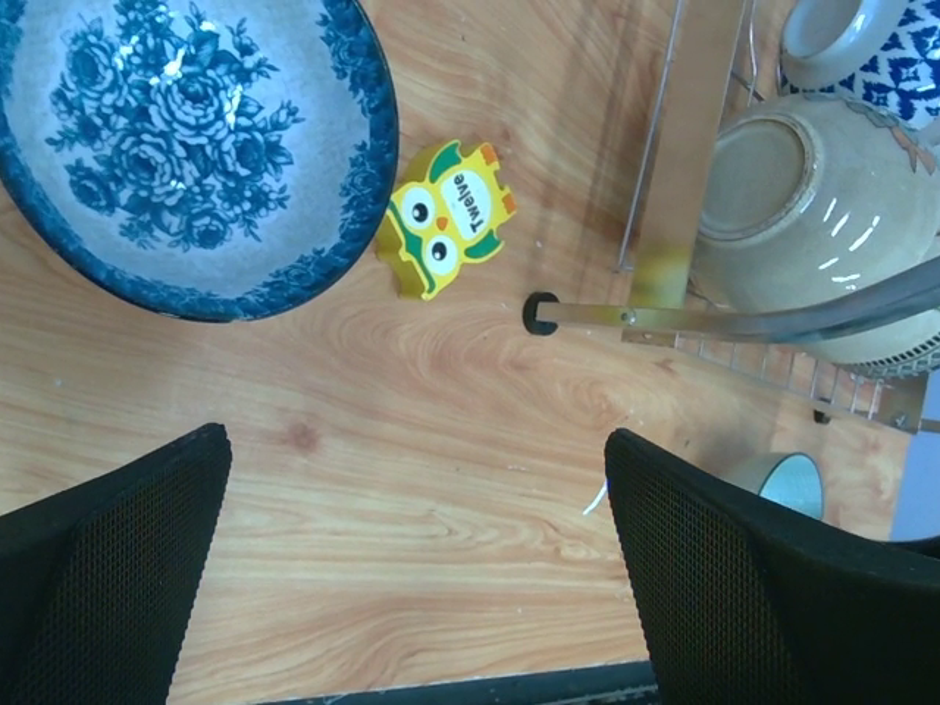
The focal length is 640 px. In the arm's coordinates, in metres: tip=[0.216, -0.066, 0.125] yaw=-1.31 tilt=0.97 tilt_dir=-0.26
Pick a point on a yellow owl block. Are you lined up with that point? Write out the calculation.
Yellow owl block: at (450, 206)
Where the gripper would land, going straight down: (234, 383)
Offset right in the picture ≈ 0.087 m
Offset up in the picture ≈ 0.075 m
Picture right, in the arm's axes = (cos(yaw), sin(yaw)) = (cos(-1.31), sin(-1.31)) = (0.258, -0.966)
Picture up, in the arm's axes = (-sin(yaw), cos(yaw)) = (0.966, 0.258)
Move = offset right × picture right + offset up × picture up = 0.087 × (0.258, -0.966) + 0.075 × (0.966, 0.258) = (0.095, -0.065) m
Target = tip + move = (0.216, -0.066) + (0.095, -0.065) = (0.311, -0.131) m
Distance to move = √(0.095² + (-0.065)²) = 0.115 m
Lined up (within 0.02 m)? 0.115 ≥ 0.02, so no
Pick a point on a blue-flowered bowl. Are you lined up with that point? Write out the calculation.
Blue-flowered bowl: at (901, 55)
Where the gripper would land, going straight down: (234, 383)
Offset right in the picture ≈ 0.294 m
Offset up in the picture ≈ 0.161 m
Picture right, in the arm's axes = (cos(yaw), sin(yaw)) = (cos(-1.31), sin(-1.31)) = (0.258, -0.966)
Picture up, in the arm's axes = (-sin(yaw), cos(yaw)) = (0.966, 0.258)
Move = offset right × picture right + offset up × picture up = 0.294 × (0.258, -0.966) + 0.161 × (0.966, 0.258) = (0.231, -0.242) m
Target = tip + move = (0.216, -0.066) + (0.231, -0.242) = (0.447, -0.308) m
Distance to move = √(0.231² + (-0.242)²) = 0.335 m
Lined up (within 0.02 m)? 0.335 ≥ 0.02, so no
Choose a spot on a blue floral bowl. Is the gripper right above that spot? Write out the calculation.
Blue floral bowl: at (187, 121)
Where the gripper would land, going straight down: (234, 383)
Offset right in the picture ≈ -0.022 m
Offset up in the picture ≈ 0.093 m
Picture right, in the arm's axes = (cos(yaw), sin(yaw)) = (cos(-1.31), sin(-1.31)) = (0.258, -0.966)
Picture up, in the arm's axes = (-sin(yaw), cos(yaw)) = (0.966, 0.258)
Move = offset right × picture right + offset up × picture up = -0.022 × (0.258, -0.966) + 0.093 × (0.966, 0.258) = (0.084, 0.045) m
Target = tip + move = (0.216, -0.066) + (0.084, 0.045) = (0.300, -0.021) m
Distance to move = √(0.084² + 0.045²) = 0.095 m
Lined up (within 0.02 m)? 0.095 ≥ 0.02, so no
